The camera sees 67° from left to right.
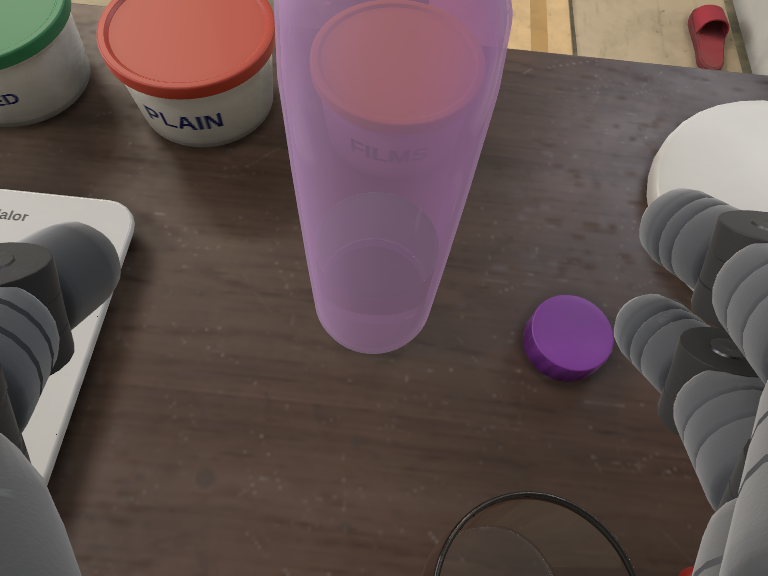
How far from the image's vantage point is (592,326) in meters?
0.34

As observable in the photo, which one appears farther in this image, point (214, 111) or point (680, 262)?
point (214, 111)

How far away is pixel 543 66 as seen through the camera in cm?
46.9

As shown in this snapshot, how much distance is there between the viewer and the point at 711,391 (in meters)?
0.12

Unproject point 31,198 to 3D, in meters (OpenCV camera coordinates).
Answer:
(-0.224, -0.057, 0.368)

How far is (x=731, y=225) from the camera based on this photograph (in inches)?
4.71

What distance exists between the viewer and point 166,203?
0.39 meters

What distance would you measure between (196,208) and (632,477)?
1.045 feet

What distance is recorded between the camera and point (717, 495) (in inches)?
4.34

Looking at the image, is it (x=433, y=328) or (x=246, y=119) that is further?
(x=246, y=119)

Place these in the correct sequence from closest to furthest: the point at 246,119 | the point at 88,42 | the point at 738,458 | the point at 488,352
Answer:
the point at 738,458 < the point at 488,352 < the point at 246,119 < the point at 88,42

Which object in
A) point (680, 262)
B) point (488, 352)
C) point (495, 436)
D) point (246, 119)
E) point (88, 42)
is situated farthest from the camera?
point (88, 42)

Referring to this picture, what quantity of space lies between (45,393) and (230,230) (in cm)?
14.5

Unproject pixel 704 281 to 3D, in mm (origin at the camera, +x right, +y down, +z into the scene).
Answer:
(70, -1, 127)

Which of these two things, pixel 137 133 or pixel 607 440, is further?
pixel 137 133

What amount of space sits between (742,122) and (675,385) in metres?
0.37

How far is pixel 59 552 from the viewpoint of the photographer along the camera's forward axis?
0.07 m

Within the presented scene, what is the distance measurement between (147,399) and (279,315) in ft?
0.29

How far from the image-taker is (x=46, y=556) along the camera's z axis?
0.209 ft

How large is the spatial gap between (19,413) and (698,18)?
1.96 m

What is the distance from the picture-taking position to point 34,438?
0.30m

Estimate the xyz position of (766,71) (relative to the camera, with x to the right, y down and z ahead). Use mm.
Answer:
(1018, -576, 1538)

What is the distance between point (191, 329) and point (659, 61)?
1.66 meters
